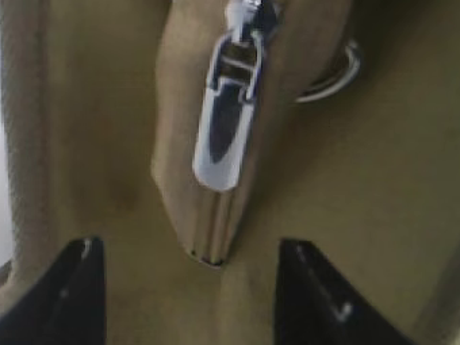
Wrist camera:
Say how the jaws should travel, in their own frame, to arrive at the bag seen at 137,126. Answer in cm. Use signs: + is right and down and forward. (-1.2, -1.1, 4.9)
